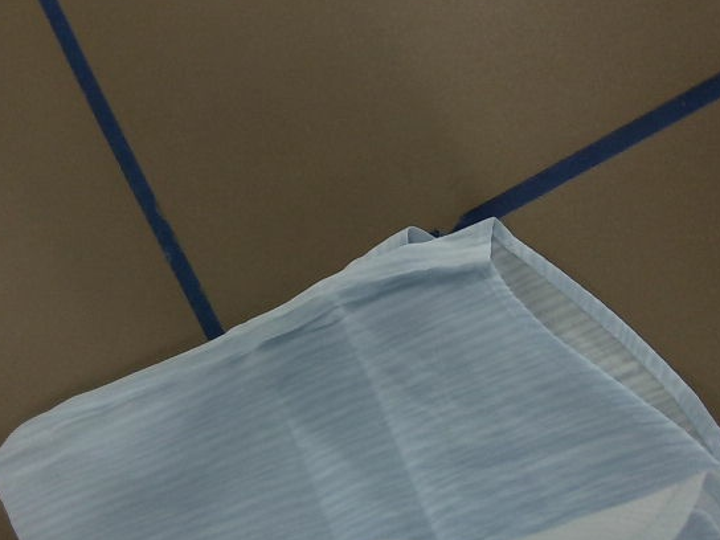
Which one's further back, pixel column 183, row 148 or pixel column 674, row 478? pixel column 183, row 148
Guess how far pixel column 98, row 430 is from the lens. I need it in m. Digits only. 0.316
How far back from the lens is pixel column 490, row 133, in m? Digits only. 0.283
